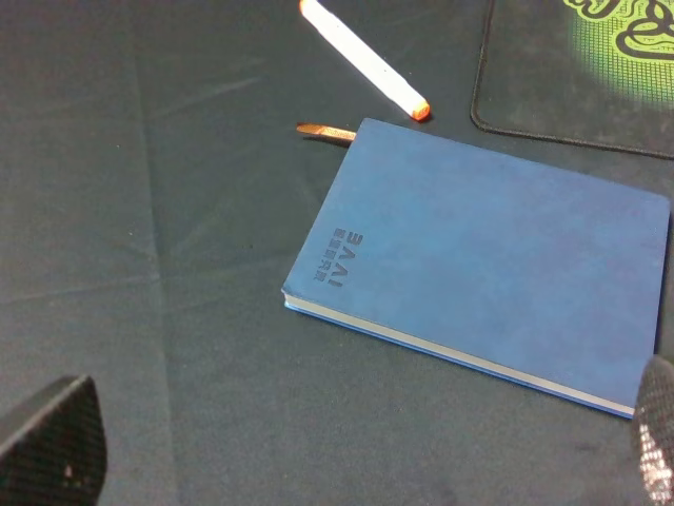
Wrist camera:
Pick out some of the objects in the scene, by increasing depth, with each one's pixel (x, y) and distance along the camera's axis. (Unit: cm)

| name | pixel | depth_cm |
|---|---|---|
| blue notebook | [543, 277] | 37.8 |
| black mouse pad | [594, 73] | 49.1 |

